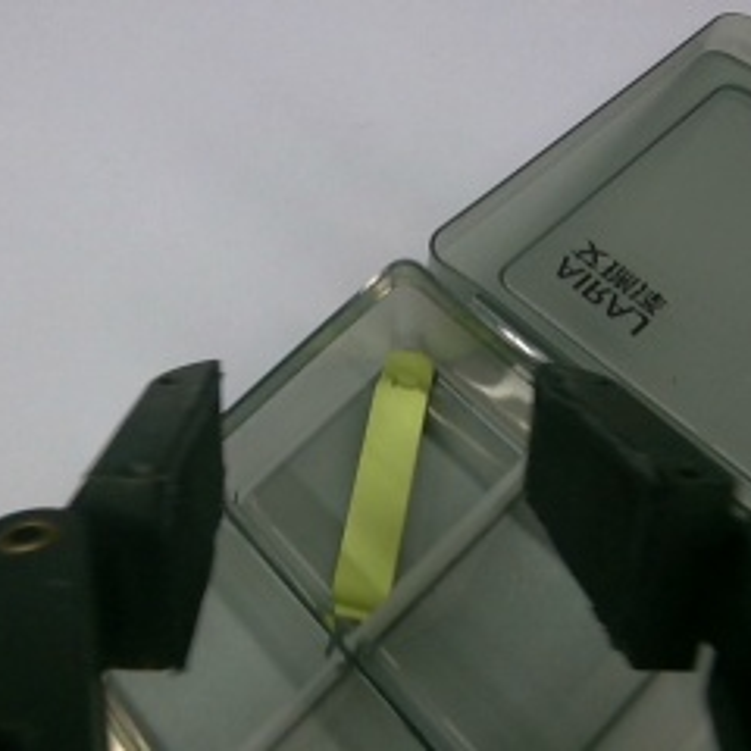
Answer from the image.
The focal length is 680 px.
width of the thin lime-green strip? Looks like 12mm.
Figure out the length of the thin lime-green strip. I'd put the thin lime-green strip at 65mm.
The lid at (730, 251) is how far from the thin lime-green strip at (383, 477)? About 109mm, straight-line.
